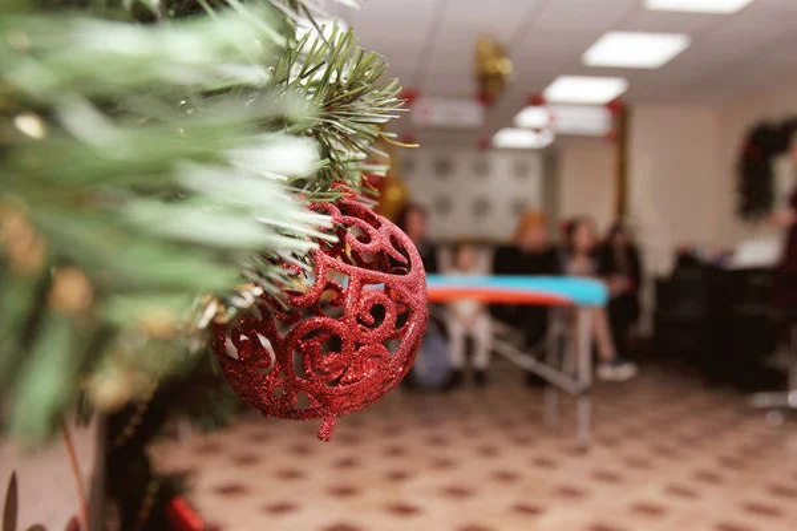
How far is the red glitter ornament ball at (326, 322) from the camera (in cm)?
41.9
